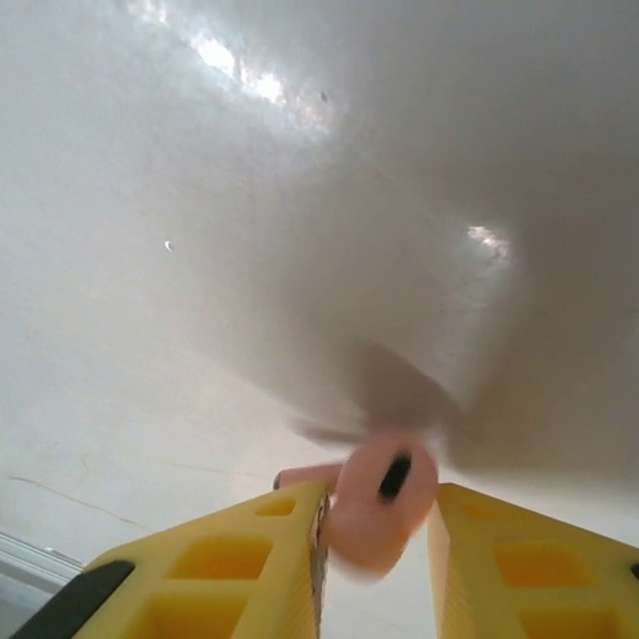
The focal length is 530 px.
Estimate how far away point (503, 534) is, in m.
0.071
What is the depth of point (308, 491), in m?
0.084
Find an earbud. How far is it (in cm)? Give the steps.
Position in the image: (388, 482)
Opposite edges: (324, 531), (420, 443)
Size in pixels = √((420 - 324)² + (531 - 443)²) = 130 px
Physical size ≈ 2.0 cm
Depth = focal length · physical size / size in pixels = 530 · 2.0 / 130 = 8.2 cm
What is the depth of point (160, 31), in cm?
5.4
